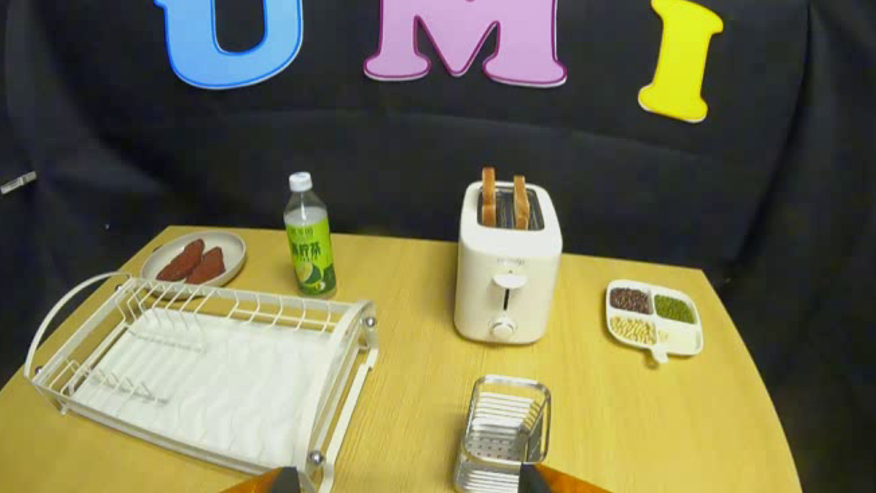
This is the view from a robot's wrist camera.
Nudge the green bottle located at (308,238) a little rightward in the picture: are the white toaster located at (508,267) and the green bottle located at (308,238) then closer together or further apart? closer together
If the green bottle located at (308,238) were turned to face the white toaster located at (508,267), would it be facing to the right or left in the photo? right
